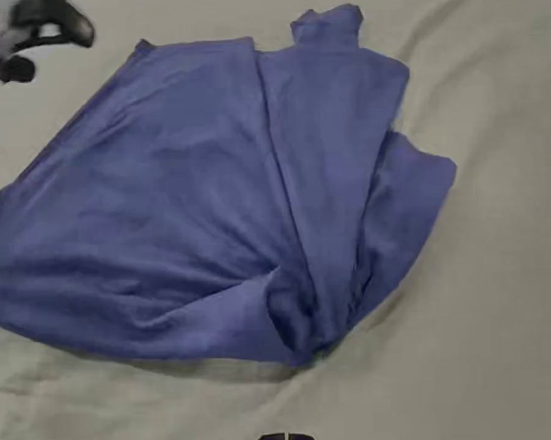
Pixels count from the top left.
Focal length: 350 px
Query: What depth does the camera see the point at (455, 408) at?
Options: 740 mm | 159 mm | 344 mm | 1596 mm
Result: 159 mm
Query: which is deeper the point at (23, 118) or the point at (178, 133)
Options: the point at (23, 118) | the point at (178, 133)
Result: the point at (23, 118)
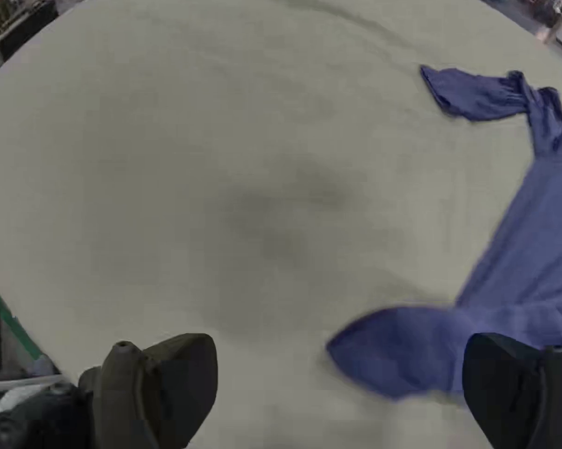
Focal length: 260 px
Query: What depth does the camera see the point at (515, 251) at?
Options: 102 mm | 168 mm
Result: 168 mm
